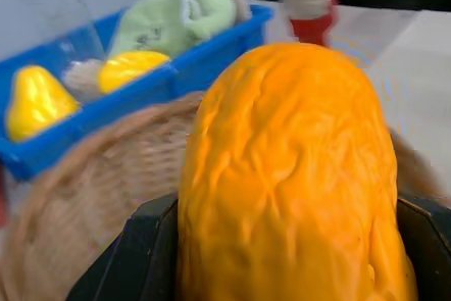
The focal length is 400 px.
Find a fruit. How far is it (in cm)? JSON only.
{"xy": [297, 285], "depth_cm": 6.4}
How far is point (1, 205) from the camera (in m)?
0.36
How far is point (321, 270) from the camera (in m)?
0.06
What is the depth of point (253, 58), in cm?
9.1
